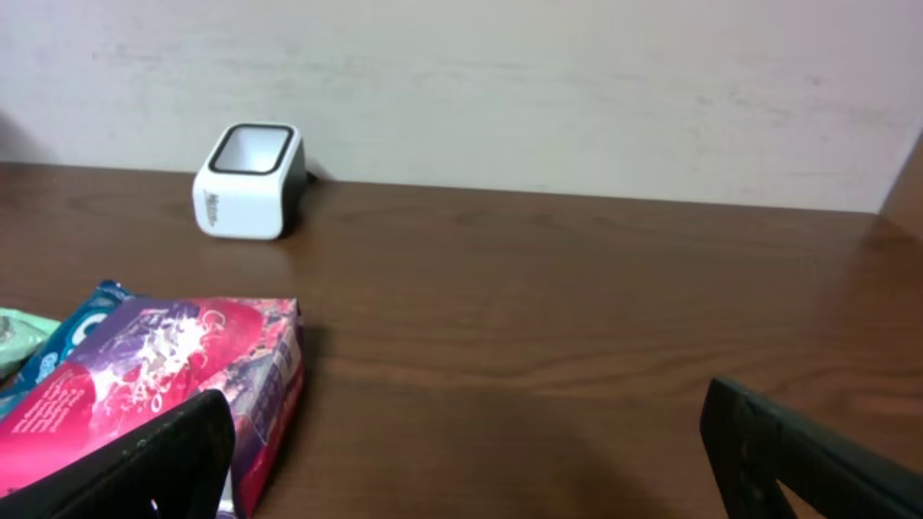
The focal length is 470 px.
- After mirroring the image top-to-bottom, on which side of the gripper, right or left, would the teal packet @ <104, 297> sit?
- Left
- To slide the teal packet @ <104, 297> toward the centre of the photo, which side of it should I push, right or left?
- Left
